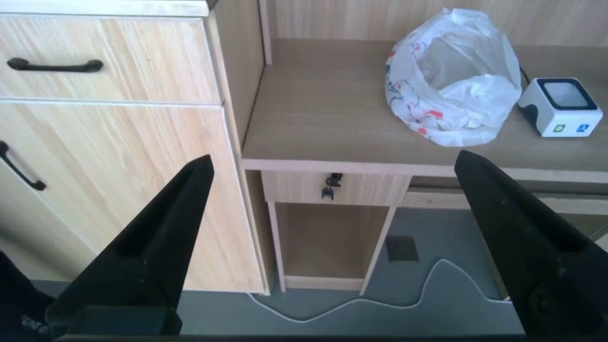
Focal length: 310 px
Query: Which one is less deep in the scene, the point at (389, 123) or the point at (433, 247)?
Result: the point at (389, 123)
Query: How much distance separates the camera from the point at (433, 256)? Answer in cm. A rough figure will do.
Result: 106 cm
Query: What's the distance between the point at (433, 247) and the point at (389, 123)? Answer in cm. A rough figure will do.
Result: 69 cm
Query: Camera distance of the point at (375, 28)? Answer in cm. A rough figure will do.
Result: 73 cm
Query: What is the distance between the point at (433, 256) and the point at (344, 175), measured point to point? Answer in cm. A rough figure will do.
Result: 70 cm
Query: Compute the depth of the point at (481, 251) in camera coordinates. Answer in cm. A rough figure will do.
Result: 108 cm
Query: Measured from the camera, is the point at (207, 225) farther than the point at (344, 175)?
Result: yes
